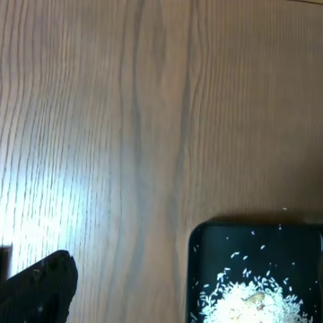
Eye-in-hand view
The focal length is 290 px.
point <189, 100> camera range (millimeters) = 378
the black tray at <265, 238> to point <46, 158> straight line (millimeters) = 287
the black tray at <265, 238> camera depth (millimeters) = 353
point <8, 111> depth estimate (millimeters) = 377
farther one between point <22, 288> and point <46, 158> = point <46, 158>
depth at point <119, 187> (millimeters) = 365
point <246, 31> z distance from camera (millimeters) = 389
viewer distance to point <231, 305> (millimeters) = 343
